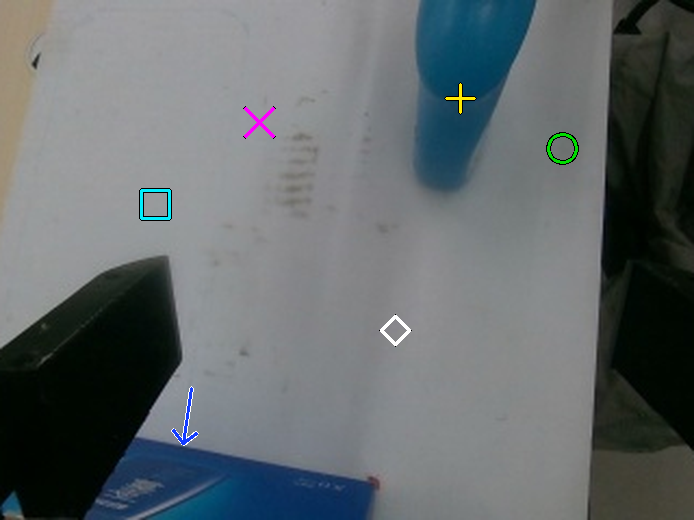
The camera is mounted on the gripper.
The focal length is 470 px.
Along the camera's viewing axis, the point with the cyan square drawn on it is 39.3cm out.
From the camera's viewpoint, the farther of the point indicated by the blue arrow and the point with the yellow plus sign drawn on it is the point indicated by the blue arrow.
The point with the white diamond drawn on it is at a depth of 35.0cm.
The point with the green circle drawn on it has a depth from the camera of 35.9cm.
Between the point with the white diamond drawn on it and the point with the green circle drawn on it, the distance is 18.9cm.
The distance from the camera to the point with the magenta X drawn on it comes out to 39.4cm.
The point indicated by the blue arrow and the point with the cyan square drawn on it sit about 19.4cm from each other.
